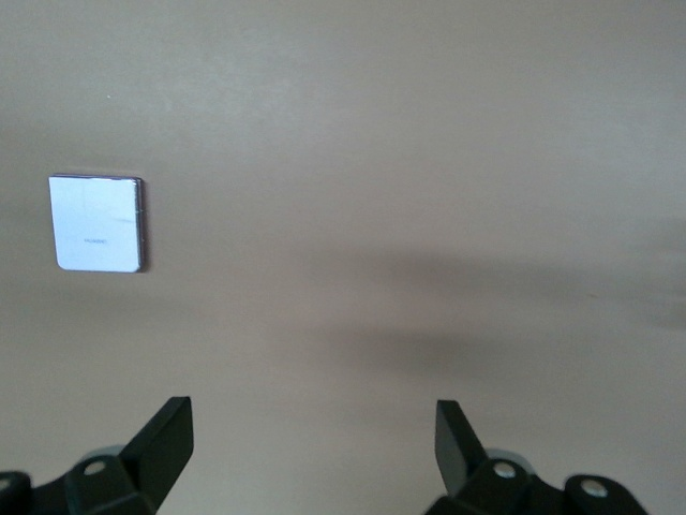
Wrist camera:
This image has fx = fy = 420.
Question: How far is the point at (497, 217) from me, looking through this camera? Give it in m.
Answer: 0.377 meters

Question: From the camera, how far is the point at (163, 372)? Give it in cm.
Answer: 41.5 centimeters

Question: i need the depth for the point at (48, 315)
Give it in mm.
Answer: 403 millimeters

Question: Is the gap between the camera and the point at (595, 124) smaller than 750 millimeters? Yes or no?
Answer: yes

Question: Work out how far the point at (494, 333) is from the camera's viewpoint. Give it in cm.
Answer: 40.1 centimeters

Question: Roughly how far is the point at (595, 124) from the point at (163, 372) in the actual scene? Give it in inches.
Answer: 18.4 inches

